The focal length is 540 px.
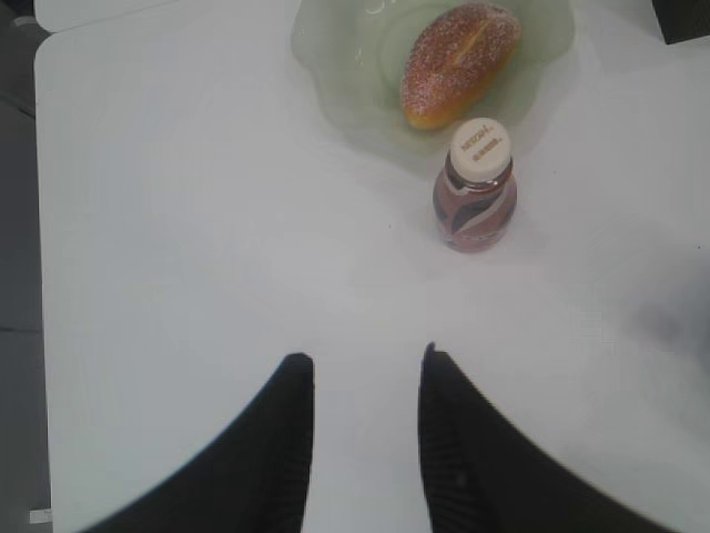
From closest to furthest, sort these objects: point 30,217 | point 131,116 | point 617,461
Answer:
point 617,461 < point 131,116 < point 30,217

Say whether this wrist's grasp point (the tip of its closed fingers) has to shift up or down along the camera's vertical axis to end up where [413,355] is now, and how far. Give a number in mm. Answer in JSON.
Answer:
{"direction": "down", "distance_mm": 54}

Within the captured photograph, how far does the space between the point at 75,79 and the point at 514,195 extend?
44.2 centimetres

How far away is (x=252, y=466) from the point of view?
7.6 cm

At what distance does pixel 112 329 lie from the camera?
0.49 metres

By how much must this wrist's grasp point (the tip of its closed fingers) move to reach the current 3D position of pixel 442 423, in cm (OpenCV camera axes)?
(1.3, -0.1, -2.5)

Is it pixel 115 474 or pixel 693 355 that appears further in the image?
pixel 115 474

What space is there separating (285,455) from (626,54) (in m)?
0.47

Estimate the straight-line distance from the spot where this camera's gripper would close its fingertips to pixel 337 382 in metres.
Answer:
0.33

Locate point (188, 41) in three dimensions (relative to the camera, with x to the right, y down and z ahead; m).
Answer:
(-0.160, -0.197, 0.526)

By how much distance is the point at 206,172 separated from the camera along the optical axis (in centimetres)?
49.7

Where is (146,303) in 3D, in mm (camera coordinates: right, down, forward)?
(-184, 49, 485)

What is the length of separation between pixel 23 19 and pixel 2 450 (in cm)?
88.7

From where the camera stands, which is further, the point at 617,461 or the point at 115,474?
the point at 115,474

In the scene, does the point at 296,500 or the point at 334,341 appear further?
the point at 334,341

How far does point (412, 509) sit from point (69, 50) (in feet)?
1.74

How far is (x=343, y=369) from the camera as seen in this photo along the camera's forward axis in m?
0.44

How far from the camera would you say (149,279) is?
0.49 metres

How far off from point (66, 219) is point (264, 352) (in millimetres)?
234

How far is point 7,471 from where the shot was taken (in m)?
1.02

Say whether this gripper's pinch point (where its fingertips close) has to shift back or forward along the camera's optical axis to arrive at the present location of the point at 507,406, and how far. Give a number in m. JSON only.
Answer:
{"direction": "forward", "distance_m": 0.293}

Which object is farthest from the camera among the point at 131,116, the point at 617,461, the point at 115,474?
the point at 131,116

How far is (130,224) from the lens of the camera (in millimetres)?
502

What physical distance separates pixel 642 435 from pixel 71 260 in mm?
496

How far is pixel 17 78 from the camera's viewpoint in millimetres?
1150

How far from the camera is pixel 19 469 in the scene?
1048mm

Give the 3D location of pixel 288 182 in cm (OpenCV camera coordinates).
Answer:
(-5.9, -5.7, 48.1)
